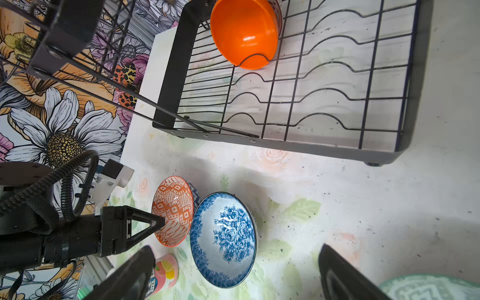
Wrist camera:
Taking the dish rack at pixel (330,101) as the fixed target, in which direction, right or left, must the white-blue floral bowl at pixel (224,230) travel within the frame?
Right.
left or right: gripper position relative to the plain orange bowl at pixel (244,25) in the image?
Left.
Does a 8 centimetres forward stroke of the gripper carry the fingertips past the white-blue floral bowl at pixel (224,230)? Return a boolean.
False
